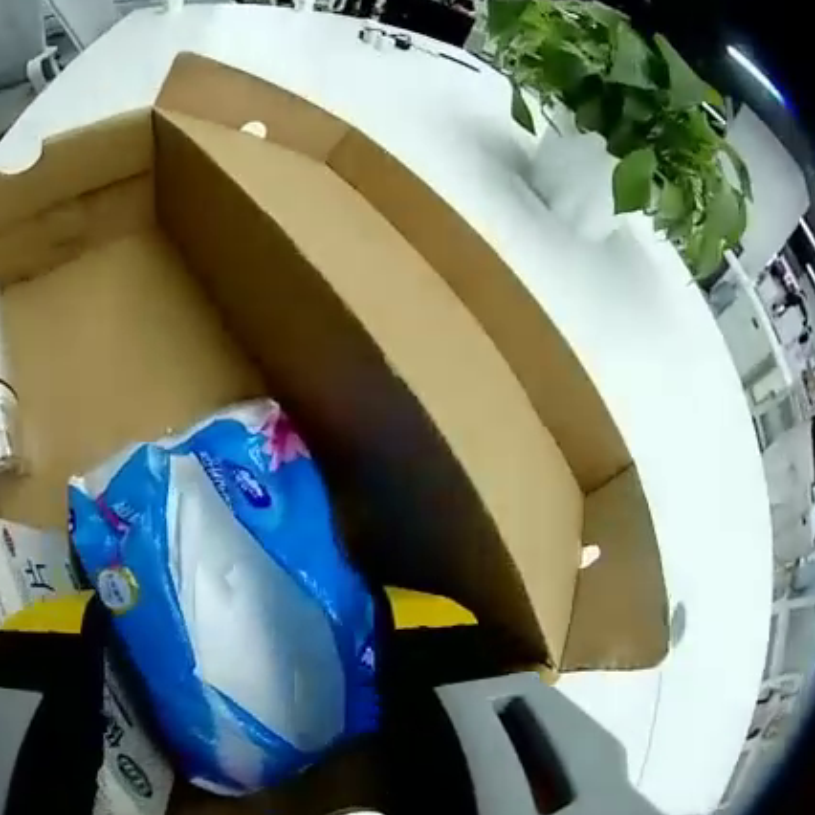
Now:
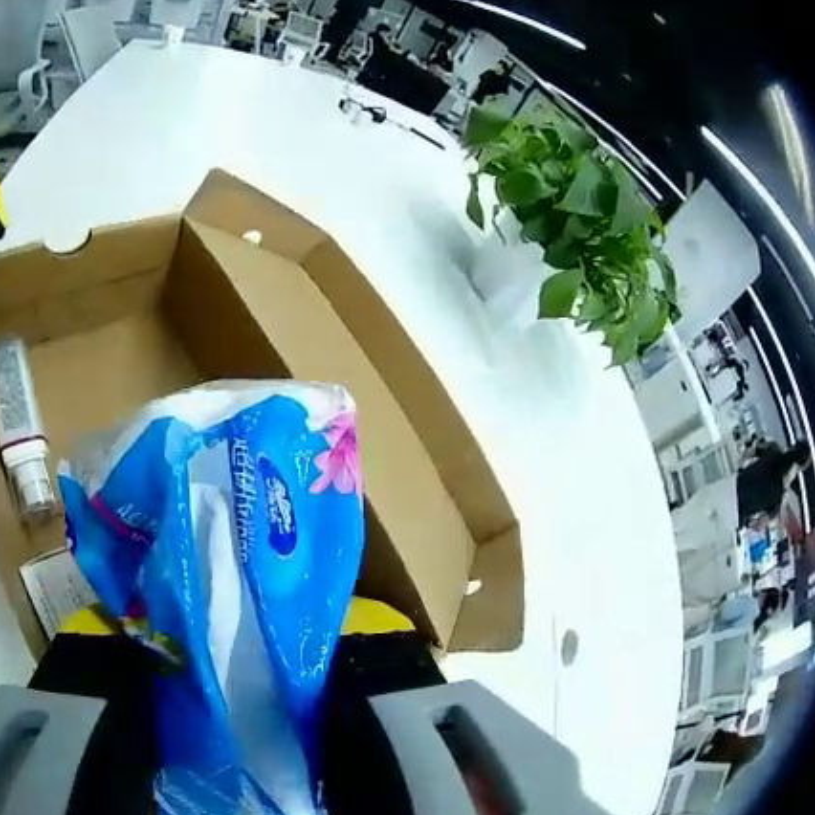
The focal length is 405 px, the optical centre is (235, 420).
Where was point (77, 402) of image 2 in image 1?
[56, 341]
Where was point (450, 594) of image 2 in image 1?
[559, 567]
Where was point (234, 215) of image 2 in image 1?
[223, 104]
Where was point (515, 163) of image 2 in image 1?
[549, 44]
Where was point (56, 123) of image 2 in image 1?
[54, 87]
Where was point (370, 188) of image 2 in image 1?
[404, 104]
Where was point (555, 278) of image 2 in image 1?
[625, 163]
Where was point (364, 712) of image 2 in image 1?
on the gripper
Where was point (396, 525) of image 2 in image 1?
[483, 459]
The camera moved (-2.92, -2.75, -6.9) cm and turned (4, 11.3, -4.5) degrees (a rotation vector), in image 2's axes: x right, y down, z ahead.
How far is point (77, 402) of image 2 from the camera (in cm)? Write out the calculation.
Same point in image 1: (56, 341)
Lens distortion: too large to triangulate
Depth by eye ≈ 25.4 cm
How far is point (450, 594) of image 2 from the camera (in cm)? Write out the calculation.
Same point in image 1: (559, 567)
Lens distortion: too large to triangulate
Depth by eye ≈ 18.2 cm
